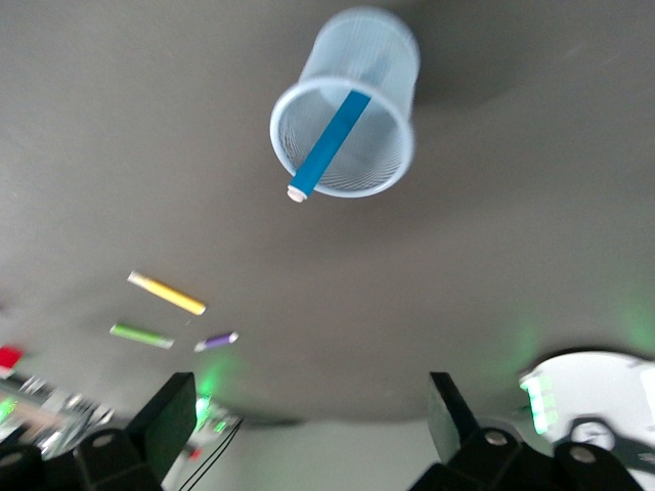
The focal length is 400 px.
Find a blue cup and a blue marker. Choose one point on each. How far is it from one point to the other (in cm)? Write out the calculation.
Blue cup: pixel (386, 52), depth ≈ 24.0 cm
Blue marker: pixel (330, 143), depth ≈ 25.1 cm
Offset across the image ≈ 6.3 cm
Depth offset = 25.1 − 24.0 = 1.1 cm
Straight-line distance = √(offset across the image² + depth offset²) = √(6.3² + 1.1²) = 6.4 cm
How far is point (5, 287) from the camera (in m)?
0.793
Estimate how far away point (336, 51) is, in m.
0.236
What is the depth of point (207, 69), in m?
0.328
